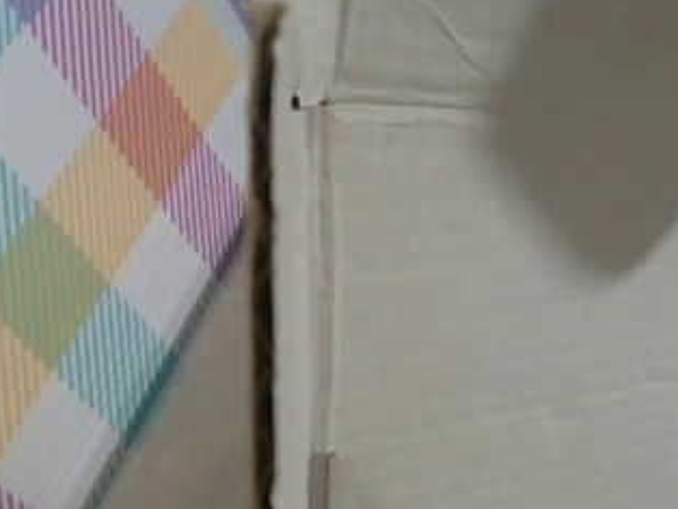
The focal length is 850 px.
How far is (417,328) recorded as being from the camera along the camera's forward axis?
0.132m

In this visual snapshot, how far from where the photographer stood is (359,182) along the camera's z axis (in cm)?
12.3

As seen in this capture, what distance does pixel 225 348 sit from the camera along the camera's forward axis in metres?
0.662

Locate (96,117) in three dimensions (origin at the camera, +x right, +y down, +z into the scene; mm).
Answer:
(-187, -105, 649)

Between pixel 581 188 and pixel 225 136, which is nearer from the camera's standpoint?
pixel 581 188

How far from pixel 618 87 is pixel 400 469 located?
7.2 centimetres

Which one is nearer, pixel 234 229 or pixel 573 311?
pixel 573 311

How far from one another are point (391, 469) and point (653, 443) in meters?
0.062

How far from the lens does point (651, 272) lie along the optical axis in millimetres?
159

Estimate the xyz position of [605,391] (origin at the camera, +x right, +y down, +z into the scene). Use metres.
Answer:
(0.048, 0.025, 0.157)

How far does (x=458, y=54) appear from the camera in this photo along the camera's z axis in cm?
12.8

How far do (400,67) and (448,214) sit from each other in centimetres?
2.4

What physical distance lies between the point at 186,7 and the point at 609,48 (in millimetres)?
653

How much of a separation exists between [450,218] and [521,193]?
14mm

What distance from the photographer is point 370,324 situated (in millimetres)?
128

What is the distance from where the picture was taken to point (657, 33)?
5.86 inches

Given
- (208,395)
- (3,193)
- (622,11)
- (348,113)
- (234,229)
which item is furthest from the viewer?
(234,229)

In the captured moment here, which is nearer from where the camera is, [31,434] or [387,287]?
[387,287]

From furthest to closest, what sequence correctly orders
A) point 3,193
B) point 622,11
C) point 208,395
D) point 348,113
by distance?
1. point 208,395
2. point 3,193
3. point 622,11
4. point 348,113

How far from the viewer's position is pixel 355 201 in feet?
0.405

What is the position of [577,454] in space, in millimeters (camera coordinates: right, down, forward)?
(43, 37, 155)

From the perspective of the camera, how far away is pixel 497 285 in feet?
0.458

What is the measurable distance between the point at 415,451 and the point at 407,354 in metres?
0.016
